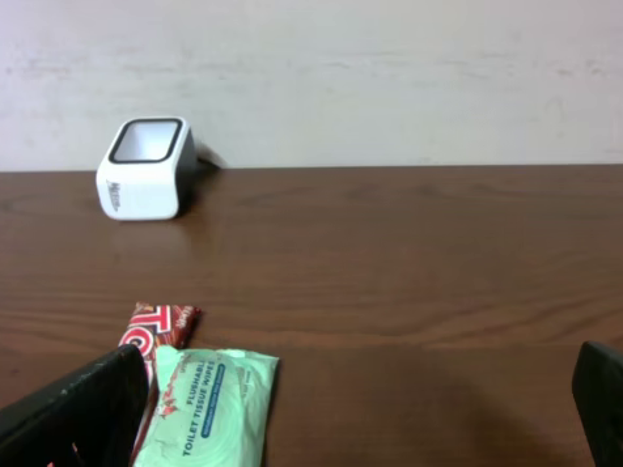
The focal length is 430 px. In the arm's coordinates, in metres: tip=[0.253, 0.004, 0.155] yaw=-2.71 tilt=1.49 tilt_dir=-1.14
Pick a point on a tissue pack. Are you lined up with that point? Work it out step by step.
Tissue pack: pixel (208, 402)
Going straight down, the gripper lands: below the image
Gap right in the image ≈ -0.088 m
Gap up in the image ≈ 0.096 m
Image right, in the arm's axes = (cos(yaw), sin(yaw)) = (cos(-2.71), sin(-2.71)) = (-0.908, -0.418)
Image up, in the arm's axes = (-sin(yaw), cos(yaw)) = (0.418, -0.908)
Move = gap right × image right + gap up × image up = -0.088 × (-0.908, -0.418) + 0.096 × (0.418, -0.908) = (0.120, -0.050) m
Target = tip + move = (0.253, 0.004) + (0.120, -0.050) = (0.373, -0.046) m
Distance to move = √(0.120² + (-0.050)²) = 0.130 m
Lined up (within 0.02 m)? 0.130 ≥ 0.02, so no
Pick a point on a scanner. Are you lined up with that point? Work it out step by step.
Scanner: pixel (145, 168)
Going straight down, the gripper lands: below the image
Gap right in the image ≈ -0.231 m
Gap up in the image ≈ 0.364 m
Image right, in the arm's axes = (cos(yaw), sin(yaw)) = (cos(-2.71), sin(-2.71)) = (-0.908, -0.418)
Image up, in the arm's axes = (-sin(yaw), cos(yaw)) = (0.418, -0.908)
Move = gap right × image right + gap up × image up = -0.231 × (-0.908, -0.418) + 0.364 × (0.418, -0.908) = (0.362, -0.234) m
Target = tip + move = (0.253, 0.004) + (0.362, -0.234) = (0.615, -0.230) m
Distance to move = √(0.362² + (-0.234)²) = 0.431 m
Lined up (within 0.02 m)? 0.431 ≥ 0.02, so no
